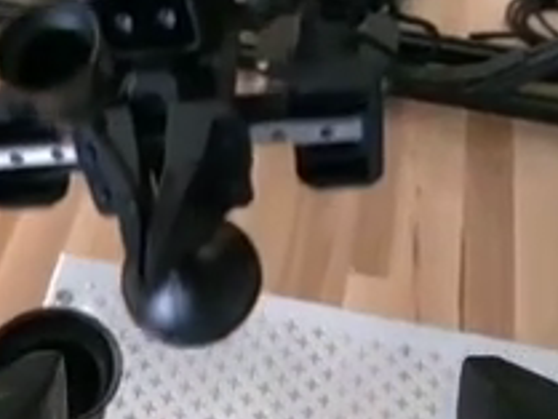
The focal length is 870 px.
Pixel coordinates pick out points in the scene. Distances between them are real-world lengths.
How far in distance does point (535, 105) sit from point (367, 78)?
1.643 feet

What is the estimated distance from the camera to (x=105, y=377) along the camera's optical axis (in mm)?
199

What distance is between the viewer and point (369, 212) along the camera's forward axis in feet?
2.41

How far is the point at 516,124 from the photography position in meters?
0.82

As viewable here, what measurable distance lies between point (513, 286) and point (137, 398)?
1.226 ft

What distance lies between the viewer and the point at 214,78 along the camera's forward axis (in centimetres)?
37.7

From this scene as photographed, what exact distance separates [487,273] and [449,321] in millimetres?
59

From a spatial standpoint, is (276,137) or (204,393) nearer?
(276,137)

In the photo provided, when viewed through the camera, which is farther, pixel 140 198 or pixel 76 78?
pixel 140 198

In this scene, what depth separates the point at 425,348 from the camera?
48.2 cm

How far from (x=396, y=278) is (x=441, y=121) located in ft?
0.60

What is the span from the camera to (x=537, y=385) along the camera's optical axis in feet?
0.32

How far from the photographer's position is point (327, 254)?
0.70 metres

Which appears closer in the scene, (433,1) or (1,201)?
(1,201)

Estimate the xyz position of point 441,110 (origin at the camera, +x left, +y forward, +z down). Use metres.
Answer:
(-0.147, 0.820, -0.090)

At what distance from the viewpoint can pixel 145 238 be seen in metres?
0.34

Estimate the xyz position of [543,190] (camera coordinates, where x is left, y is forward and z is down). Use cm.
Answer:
(-22.5, 77.4, -1.5)
